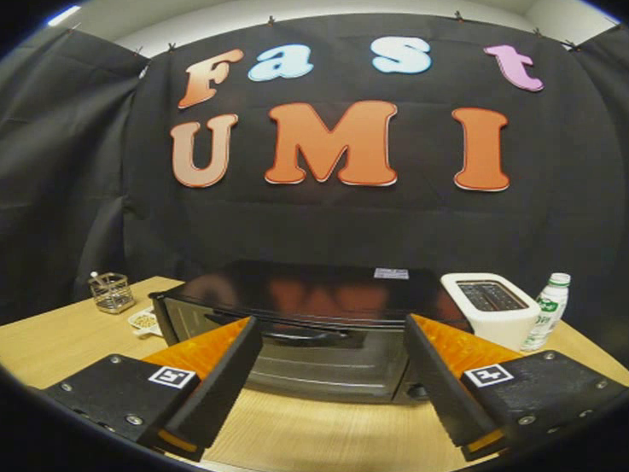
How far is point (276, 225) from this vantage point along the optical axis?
84.8cm

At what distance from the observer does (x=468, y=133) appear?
662 millimetres

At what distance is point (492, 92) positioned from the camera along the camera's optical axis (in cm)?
62.0

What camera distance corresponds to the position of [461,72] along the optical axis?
0.63m

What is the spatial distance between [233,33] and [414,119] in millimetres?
885

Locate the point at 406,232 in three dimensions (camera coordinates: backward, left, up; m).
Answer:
(-0.750, -0.260, 0.009)

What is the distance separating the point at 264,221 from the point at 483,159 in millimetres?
707

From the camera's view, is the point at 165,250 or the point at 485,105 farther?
the point at 165,250

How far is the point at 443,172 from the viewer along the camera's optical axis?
70.1 cm

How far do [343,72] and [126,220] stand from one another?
3.635 feet

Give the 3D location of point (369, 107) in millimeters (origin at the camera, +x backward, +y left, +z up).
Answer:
(-719, -159, 434)

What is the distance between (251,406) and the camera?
0.899 feet

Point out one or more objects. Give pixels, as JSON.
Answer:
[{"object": "wire basket", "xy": [110, 292]}, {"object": "white toaster", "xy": [492, 309]}, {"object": "wooden table", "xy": [55, 341]}, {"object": "green label", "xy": [545, 312]}, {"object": "black toaster oven", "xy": [311, 332]}]

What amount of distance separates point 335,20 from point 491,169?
0.83 metres

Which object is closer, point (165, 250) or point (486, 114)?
point (486, 114)

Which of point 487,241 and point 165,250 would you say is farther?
point 165,250

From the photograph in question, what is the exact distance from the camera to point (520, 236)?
2.183 feet

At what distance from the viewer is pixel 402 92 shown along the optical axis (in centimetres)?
69.5
